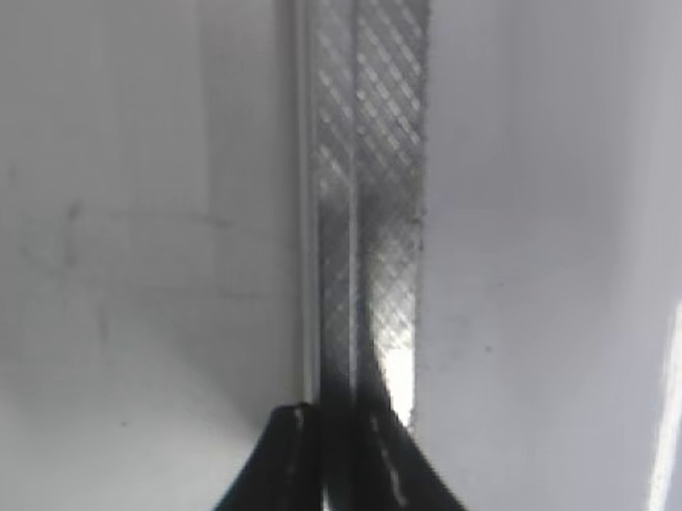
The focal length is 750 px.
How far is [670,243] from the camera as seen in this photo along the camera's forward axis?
0.124 meters

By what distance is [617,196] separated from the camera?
0.120 m

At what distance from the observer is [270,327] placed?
0.121m

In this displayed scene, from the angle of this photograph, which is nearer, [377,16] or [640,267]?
[377,16]

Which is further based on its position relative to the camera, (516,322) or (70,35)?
(516,322)

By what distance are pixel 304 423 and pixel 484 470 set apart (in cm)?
3.9

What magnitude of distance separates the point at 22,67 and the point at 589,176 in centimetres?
8.5

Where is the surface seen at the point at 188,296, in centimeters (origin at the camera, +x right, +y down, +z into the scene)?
(-2.4, 0.6, 11.7)

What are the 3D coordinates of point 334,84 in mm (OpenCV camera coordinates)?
(-1, -24, 106)

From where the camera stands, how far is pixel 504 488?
13.2 centimetres

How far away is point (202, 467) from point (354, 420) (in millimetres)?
31

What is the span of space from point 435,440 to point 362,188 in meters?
0.046

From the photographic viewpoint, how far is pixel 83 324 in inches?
4.55

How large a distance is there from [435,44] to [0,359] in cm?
8.1

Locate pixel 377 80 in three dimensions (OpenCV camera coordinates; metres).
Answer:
(0.005, -0.025, 0.107)

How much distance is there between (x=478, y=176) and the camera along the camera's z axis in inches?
4.54

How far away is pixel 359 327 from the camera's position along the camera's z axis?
0.385 feet

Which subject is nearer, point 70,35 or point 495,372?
point 70,35

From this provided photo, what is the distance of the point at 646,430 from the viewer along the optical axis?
0.134 meters

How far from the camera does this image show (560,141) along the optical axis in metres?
0.115

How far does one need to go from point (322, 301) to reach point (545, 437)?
47 millimetres
